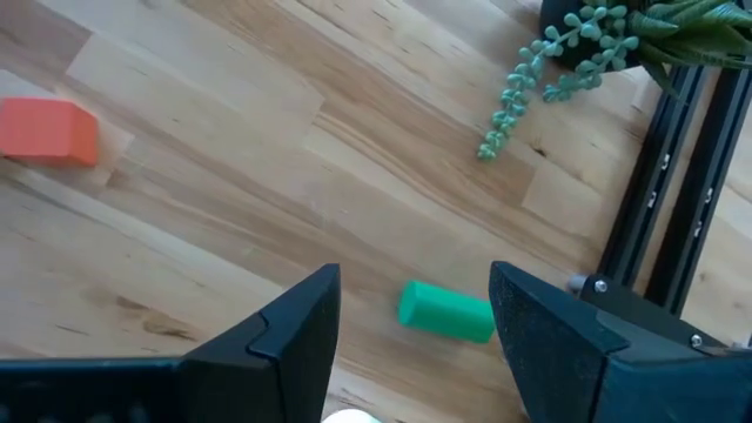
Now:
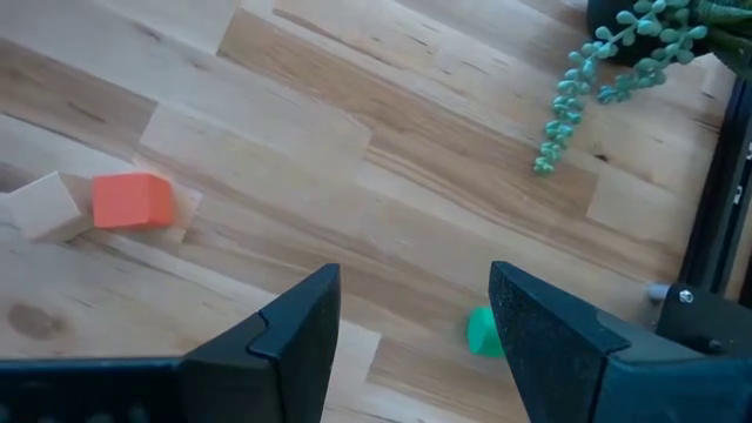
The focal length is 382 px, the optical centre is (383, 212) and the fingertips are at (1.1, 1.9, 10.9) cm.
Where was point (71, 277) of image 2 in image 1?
out of view
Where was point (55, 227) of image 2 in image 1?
out of view
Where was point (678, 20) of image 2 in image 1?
[616, 29]
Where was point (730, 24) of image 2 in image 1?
[657, 38]
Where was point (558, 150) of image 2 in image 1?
[501, 139]
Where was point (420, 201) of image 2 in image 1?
[365, 173]
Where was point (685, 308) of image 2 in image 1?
[599, 297]
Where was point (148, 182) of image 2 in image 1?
[72, 114]
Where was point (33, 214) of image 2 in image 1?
out of view
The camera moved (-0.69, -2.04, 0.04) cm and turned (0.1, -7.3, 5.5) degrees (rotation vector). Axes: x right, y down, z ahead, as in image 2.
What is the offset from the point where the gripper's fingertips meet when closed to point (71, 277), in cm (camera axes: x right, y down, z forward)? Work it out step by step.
Same point in image 1: out of view, so can't triangulate
Estimated depth: about 23.4 cm
Right of the camera: about -19.5 cm
Down from the camera: about 4.1 cm
Offset = (right, down, depth) - fingertips = (-19.5, 4.1, 23.4) - (1.1, 1.9, 10.9) = (-20.6, 2.2, 12.5) cm
Between the fingers? no
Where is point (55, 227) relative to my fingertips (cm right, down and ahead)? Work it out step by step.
Same point in image 1: out of view, so can't triangulate
Estimated depth: about 20.9 cm
Right of the camera: about -18.2 cm
Down from the camera: about 0.8 cm
Offset = (right, down, depth) - fingertips = (-18.2, 0.8, 20.9) - (1.1, 1.9, 10.9) = (-19.3, -1.1, 10.0) cm
Between the fingers? no
